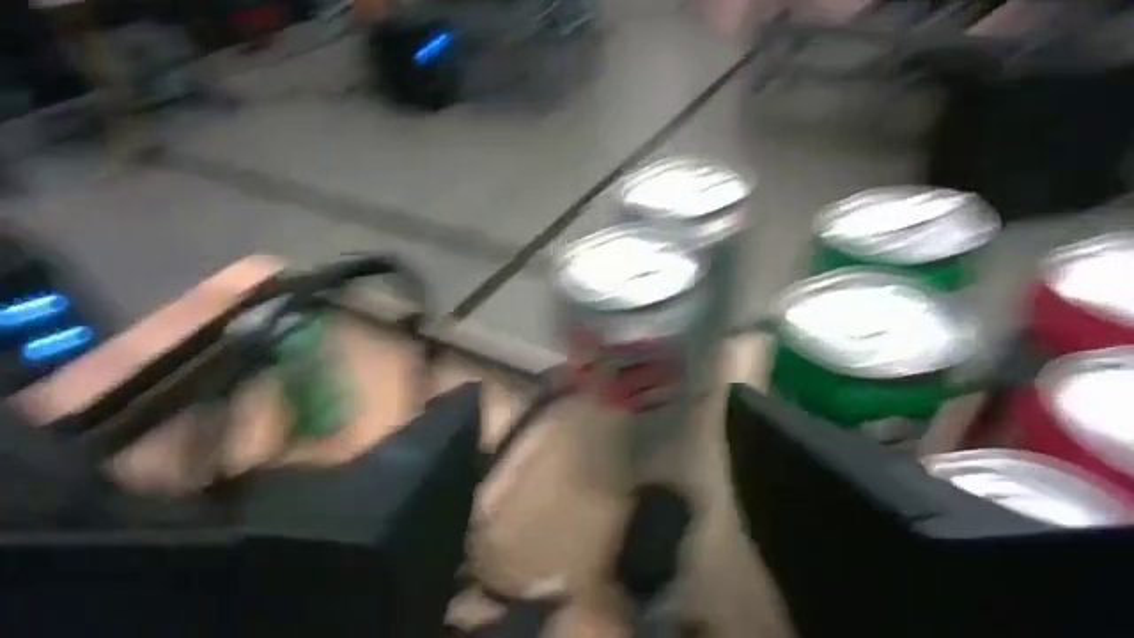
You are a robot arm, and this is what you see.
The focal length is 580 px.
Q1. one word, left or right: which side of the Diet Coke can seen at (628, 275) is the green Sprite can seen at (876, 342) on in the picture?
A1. Right.

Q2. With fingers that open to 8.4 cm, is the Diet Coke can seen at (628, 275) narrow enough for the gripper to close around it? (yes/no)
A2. Yes.

